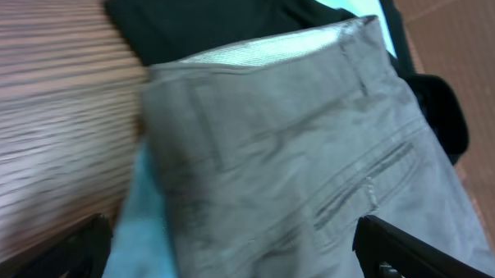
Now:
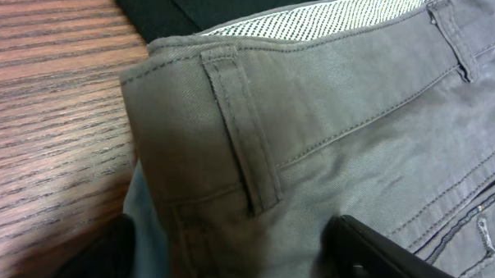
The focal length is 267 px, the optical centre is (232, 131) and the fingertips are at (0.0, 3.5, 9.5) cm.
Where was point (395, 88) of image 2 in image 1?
[316, 99]
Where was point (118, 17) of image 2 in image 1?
[123, 45]
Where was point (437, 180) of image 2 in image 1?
[341, 159]
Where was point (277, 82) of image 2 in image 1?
[236, 94]
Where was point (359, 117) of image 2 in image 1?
[291, 117]
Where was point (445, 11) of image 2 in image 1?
[351, 46]
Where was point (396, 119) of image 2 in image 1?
[315, 118]
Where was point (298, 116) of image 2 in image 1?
[250, 116]
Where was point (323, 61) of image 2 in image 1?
[267, 81]
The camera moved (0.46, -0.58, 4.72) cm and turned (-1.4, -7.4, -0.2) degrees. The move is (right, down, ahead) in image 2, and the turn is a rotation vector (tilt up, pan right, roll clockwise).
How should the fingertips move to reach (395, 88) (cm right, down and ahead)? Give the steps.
Same point in image 1: (316, 99)
Lens distortion: small
With the camera's turn undone = (316, 99) rotated by (1.4, 7.4, 0.2) degrees = (356, 91)
Shift in x = 356 - 395 = -39 px
Pixels from centre = 356 - 232 = 124 px
Depth = (focal length * move right - pixels from centre * move ahead) / shift = (267 * 0.46 - 124 * 4.72) / (-39) = (122.82 - 585.28) / (-39) = -462.46 / (-39) = 11.9 cm
Right of the camera = (x - centre x) * depth / focal length = (395 - 232) * 11.9 / 267 = 7.3 cm
Down from the camera = (y - centre y) * depth / focal length = (88 - 131) * 11.9 / 267 = -1.9 cm
From the fingertips = (right, down, depth) - fingertips = (7.3, -1.9, 11.9) - (0.0, 3.5, 9.5) = (7.3, -5.4, 2.4) cm
Between the fingers? no
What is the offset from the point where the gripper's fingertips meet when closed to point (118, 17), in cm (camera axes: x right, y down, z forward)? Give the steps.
Same point in image 1: (123, 45)
Lens distortion: small
With the camera's turn undone = (123, 45) rotated by (1.4, 7.4, 0.2) degrees = (161, 41)
Shift in x = 161 - 118 = 43 px
Pixels from centre = 161 - 232 = -71 px
Depth = (focal length * move right - pixels from centre * move ahead) / shift = (267 * 0.46 - (-71) * 4.72) / 43 = (122.82 - (-335.12)) / 43 = 457.94 / 43 = 10.6 cm
Right of the camera = (x - centre x) * depth / focal length = (118 - 232) * 10.6 / 267 = -4.5 cm
Down from the camera = (y - centre y) * depth / focal length = (17 - 131) * 10.6 / 267 = -4.5 cm
From the fingertips = (right, down, depth) - fingertips = (-4.5, -4.5, 10.6) - (0.0, 3.5, 9.5) = (-4.5, -8.0, 1.1) cm
Between the fingers? no
